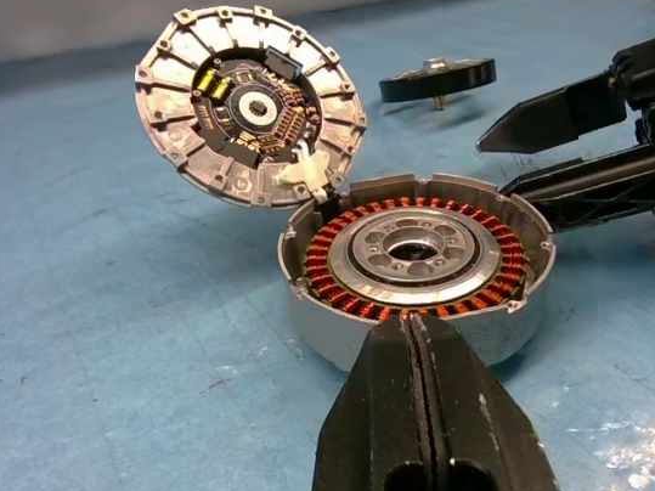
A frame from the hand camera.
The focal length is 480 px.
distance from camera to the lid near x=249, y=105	19.7 cm.
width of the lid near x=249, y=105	8.9 cm.
